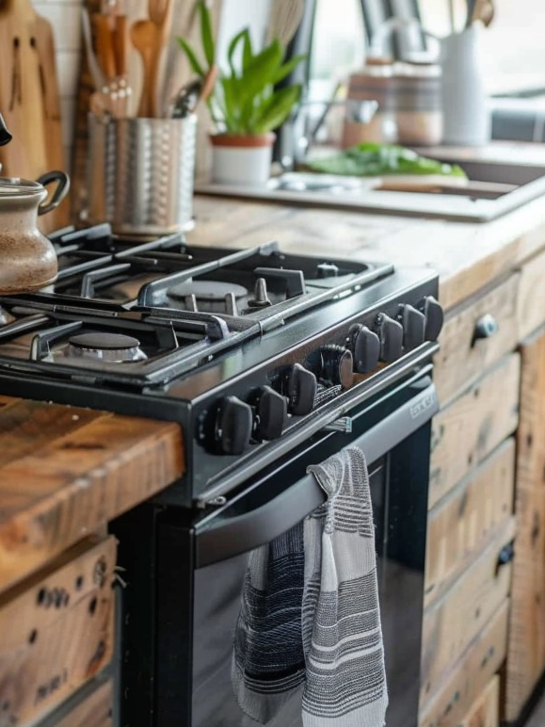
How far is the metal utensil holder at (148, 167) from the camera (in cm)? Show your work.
Opposite edges: (141, 117), (141, 235)
Physical size ≈ 21.8 cm
Size in pixels = 235 - 117 = 118 px
Focal length ≈ 1310 px
Depth = focal length × physical size / size in pixels = 1310 × 21.8 / 118 = 242.0 cm
